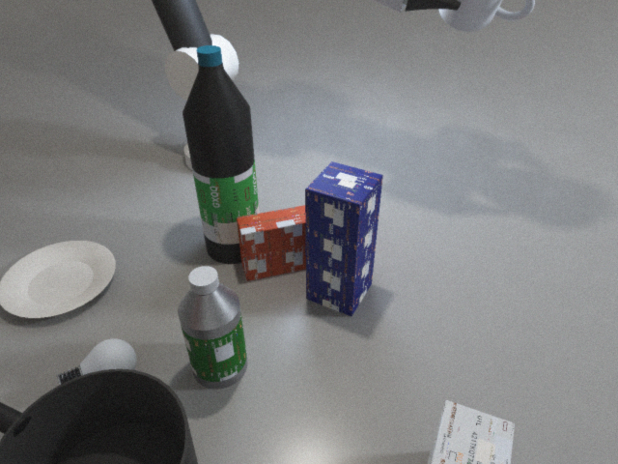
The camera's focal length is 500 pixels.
viewer distance to the bottle at pixel 212,331: 52.3 cm.
closest between the box at pixel 341,235 and the plate at pixel 56,278: The box.
camera depth of the spot at 96,115: 116.3 cm.
distance the box at pixel 341,235 to the spot at 258,141: 52.4 cm.
distance camera to the spot at 174,3: 80.2 cm.
est. distance the bottle at pixel 212,331 to the plate at pixel 56,278: 34.3 cm.
